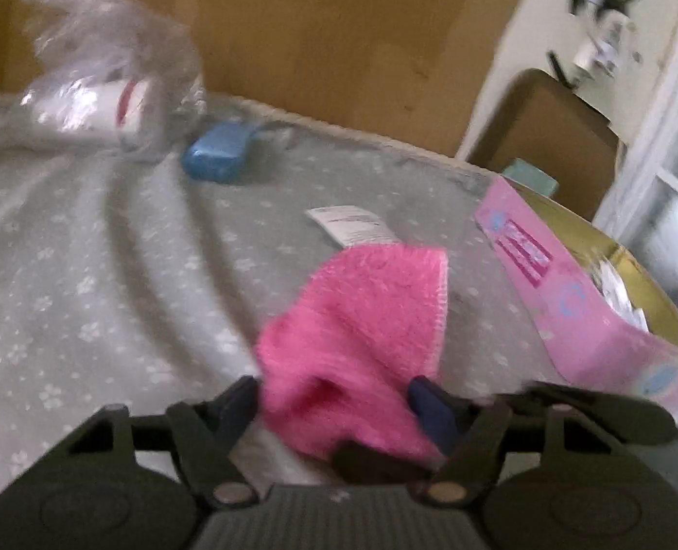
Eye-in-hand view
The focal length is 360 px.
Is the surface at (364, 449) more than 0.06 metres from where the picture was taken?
Yes
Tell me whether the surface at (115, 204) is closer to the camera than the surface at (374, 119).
Yes
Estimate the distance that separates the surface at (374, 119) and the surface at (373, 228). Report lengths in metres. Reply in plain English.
In the real scene, the surface at (374, 119) and the surface at (373, 228) are separated by 0.250 metres, point to point.
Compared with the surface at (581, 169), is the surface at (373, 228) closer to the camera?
Yes
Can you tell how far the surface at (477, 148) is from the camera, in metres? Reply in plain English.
The surface at (477, 148) lies at roughly 0.500 metres from the camera.
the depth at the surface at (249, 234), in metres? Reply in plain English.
The distance between the lens and the surface at (249, 234) is 0.250 metres.
